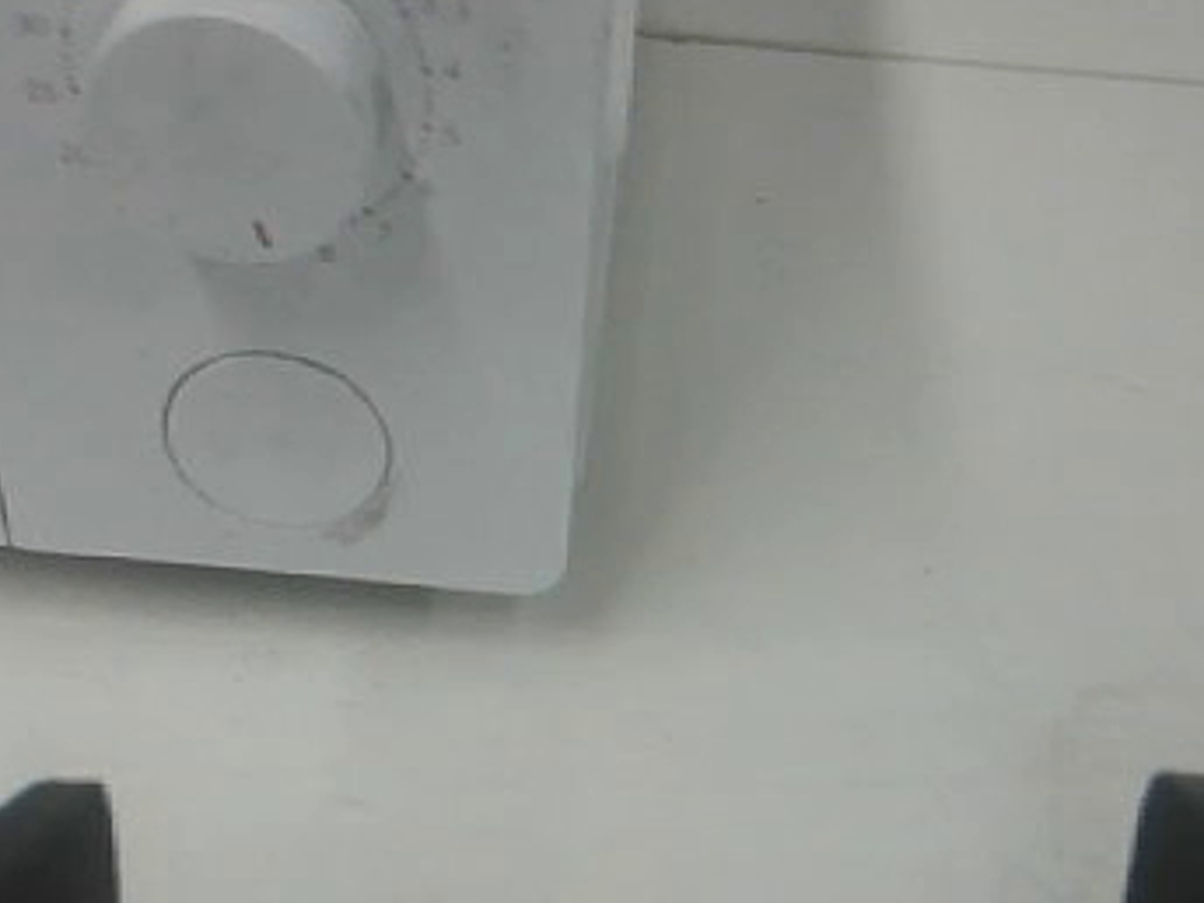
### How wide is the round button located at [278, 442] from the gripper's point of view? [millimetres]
I'd put it at 34 millimetres.

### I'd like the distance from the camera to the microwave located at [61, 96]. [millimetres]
I'd say 239 millimetres.

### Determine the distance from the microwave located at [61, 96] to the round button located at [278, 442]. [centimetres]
Just about 6.3 centimetres.

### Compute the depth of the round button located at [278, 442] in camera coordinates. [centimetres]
That's 27.5 centimetres.

